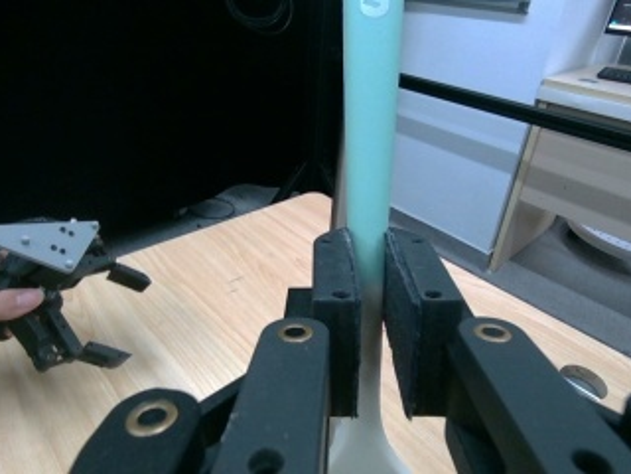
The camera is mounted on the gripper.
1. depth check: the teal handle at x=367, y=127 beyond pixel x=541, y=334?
no
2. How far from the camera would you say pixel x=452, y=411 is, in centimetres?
Pixel x=452, y=411 sits about 7.6 centimetres away.
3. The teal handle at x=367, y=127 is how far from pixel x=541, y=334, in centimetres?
That's roughly 55.0 centimetres.
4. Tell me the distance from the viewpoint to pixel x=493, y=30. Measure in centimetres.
Pixel x=493, y=30 sits about 138.7 centimetres away.
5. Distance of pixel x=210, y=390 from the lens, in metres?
Approximately 0.446 metres.
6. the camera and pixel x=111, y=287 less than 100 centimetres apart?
yes
